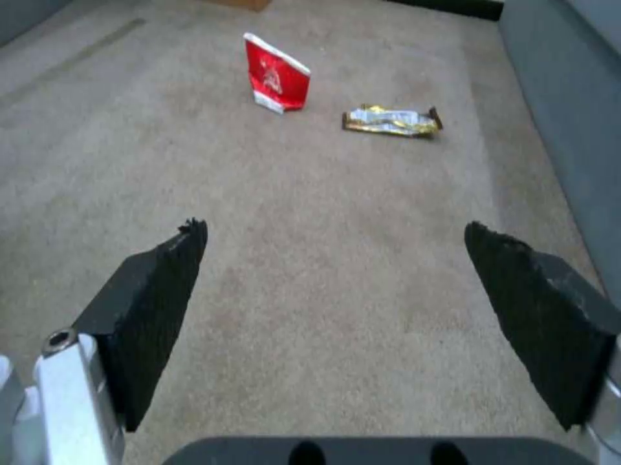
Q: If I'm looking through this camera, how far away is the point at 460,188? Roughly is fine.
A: approx. 56 centimetres
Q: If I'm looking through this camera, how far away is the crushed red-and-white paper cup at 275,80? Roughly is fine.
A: approx. 65 centimetres
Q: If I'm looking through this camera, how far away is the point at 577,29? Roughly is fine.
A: approx. 58 centimetres
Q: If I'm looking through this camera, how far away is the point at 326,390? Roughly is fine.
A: approx. 34 centimetres
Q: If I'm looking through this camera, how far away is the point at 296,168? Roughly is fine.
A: approx. 56 centimetres
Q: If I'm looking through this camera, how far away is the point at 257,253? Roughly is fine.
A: approx. 44 centimetres
